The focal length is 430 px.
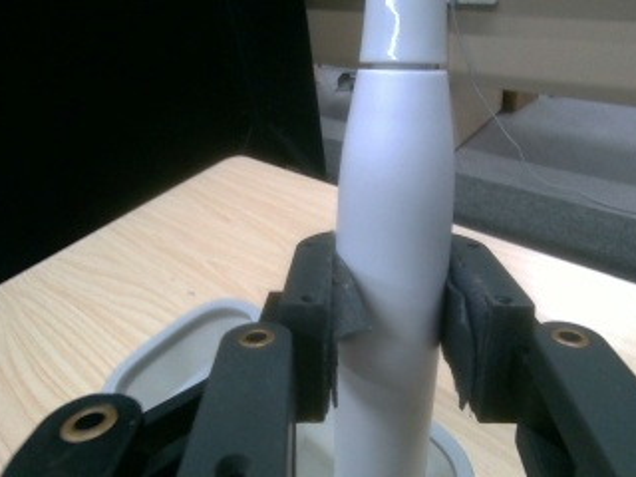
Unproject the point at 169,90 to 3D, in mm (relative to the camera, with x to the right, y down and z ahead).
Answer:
(-363, -366, 1090)

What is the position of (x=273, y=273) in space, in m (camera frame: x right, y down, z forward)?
(-0.041, 0.032, 0.406)

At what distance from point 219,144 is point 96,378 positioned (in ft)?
3.285

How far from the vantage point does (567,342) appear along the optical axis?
0.215 feet

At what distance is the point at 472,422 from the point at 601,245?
1244mm

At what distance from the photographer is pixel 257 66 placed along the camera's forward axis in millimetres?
1257

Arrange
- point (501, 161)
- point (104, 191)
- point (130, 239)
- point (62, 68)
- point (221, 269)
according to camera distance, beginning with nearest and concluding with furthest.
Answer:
point (221, 269) < point (130, 239) < point (62, 68) < point (104, 191) < point (501, 161)

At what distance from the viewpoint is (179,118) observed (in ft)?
3.727

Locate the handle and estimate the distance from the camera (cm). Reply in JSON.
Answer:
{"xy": [394, 247], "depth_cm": 8.4}

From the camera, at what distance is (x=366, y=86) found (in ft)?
0.270

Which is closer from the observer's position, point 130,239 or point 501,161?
point 130,239

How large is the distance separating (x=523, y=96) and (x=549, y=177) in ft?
2.069

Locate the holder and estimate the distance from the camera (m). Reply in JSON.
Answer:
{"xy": [165, 344], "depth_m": 0.208}

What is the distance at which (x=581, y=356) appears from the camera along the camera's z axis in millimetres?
62

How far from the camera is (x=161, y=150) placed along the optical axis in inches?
44.04

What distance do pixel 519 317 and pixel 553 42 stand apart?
4.889 ft

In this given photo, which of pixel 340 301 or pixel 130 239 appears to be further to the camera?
pixel 130 239

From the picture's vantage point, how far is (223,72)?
3.938 feet

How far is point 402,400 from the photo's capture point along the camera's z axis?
0.094 m
